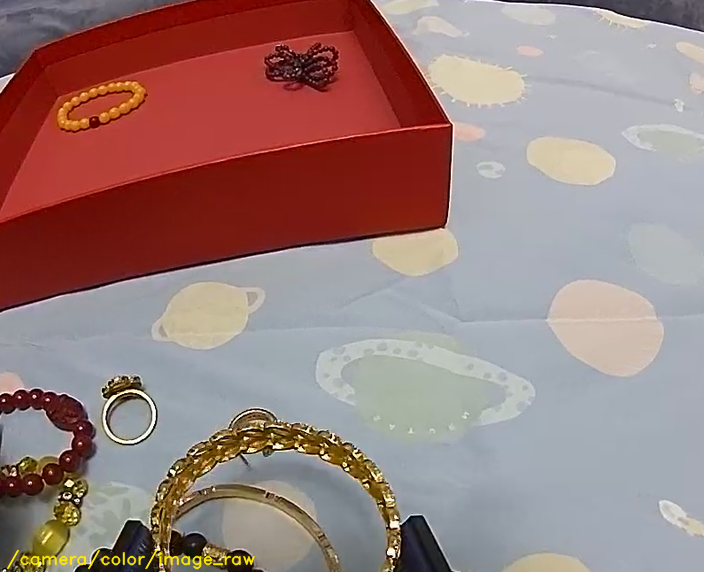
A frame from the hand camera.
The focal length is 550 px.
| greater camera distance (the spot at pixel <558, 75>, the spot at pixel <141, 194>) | The spot at pixel <558, 75>. |
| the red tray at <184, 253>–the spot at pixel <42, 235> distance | 60 mm. |
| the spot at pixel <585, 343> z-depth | 188 mm. |
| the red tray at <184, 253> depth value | 218 mm. |
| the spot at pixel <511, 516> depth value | 148 mm. |
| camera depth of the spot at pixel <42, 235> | 196 mm. |
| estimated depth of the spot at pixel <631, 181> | 252 mm. |
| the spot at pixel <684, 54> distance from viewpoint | 377 mm. |
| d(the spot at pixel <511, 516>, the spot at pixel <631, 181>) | 188 mm. |
